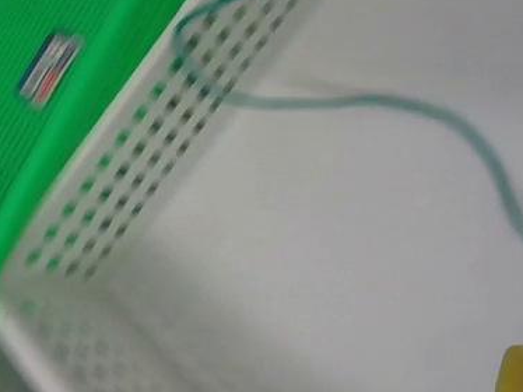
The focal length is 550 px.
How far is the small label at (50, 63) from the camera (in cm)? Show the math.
Physical size ≈ 5.8 cm
Edges: (28, 101), (69, 33)
Size in pixels = √((69 - 28)² + (101 - 33)²) = 79 px
Distance from the camera = focal length × physical size / size in pixels = 550 × 5.8 / 79 = 40.4 cm
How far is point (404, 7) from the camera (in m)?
0.304
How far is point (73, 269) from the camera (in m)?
0.295
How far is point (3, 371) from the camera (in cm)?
33.8
